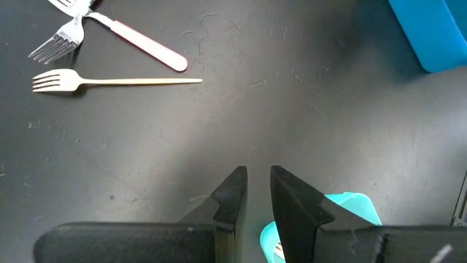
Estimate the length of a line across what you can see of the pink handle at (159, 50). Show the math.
Real size: about 9.9 cm
Edge pixels: (113, 22), (186, 67)
Apparent size = sqrt((186 - 113)^2 + (67 - 22)^2) = 86 px
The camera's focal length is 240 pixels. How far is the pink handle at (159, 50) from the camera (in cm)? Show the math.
Distance from the camera = focal length * real size / apparent size = 240 * 9.9 / 86 = 27.6 cm
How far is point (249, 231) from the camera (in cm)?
28.8
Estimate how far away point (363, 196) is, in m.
0.254
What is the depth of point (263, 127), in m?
0.309
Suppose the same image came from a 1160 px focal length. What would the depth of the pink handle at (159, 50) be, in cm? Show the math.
Distance from the camera = focal length * real size / apparent size = 1160 * 9.9 / 86 = 133.5 cm
